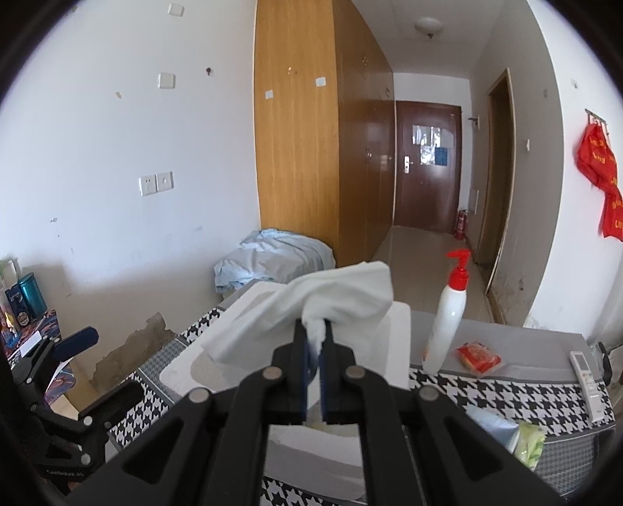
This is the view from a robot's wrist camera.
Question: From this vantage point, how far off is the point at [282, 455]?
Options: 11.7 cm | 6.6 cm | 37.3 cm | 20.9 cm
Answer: 11.7 cm

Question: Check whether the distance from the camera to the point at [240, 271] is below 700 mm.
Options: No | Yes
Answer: No

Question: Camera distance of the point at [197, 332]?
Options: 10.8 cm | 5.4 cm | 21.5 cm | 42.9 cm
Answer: 42.9 cm

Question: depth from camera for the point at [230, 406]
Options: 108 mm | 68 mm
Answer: 68 mm

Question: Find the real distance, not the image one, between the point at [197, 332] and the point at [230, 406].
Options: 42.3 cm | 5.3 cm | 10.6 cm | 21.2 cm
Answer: 42.3 cm

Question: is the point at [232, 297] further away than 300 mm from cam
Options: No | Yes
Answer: Yes

